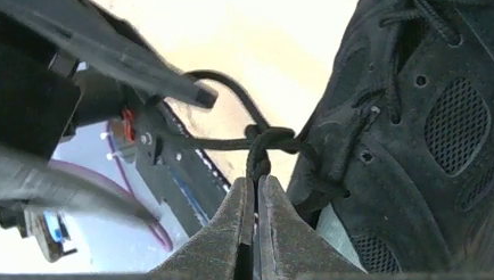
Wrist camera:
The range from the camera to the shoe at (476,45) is 14.2 centimeters.
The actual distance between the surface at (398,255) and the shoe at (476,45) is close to 7.5 centimeters.
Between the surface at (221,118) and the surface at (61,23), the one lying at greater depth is the surface at (221,118).
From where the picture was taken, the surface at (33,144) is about 21.5 centimeters away.
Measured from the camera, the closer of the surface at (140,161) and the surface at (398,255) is the surface at (398,255).
